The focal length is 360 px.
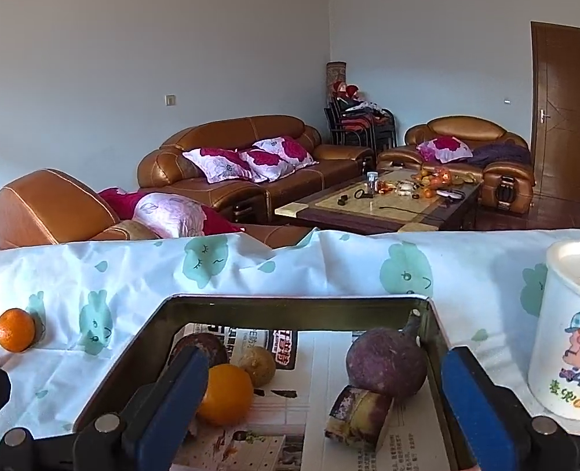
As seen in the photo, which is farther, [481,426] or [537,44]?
[537,44]

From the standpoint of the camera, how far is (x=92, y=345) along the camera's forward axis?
0.280 metres

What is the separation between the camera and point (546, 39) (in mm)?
2839

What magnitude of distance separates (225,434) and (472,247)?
0.248 m

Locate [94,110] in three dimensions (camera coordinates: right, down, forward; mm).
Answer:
(-1444, -917, 2209)

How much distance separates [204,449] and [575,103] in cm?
458.9

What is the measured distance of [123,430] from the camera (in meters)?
0.068

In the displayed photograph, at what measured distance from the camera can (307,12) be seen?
3876 millimetres

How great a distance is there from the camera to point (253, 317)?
0.268 metres

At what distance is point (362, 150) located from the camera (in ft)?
11.748

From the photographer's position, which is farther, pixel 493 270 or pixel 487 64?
pixel 487 64

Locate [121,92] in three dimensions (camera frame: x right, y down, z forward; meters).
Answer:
(-1.306, -1.094, 2.357)

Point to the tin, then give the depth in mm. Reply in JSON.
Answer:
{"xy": [296, 305], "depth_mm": 258}

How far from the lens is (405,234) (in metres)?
0.304

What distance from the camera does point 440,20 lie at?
3.470 meters

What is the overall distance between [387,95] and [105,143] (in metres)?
3.331

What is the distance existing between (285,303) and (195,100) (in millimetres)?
3072
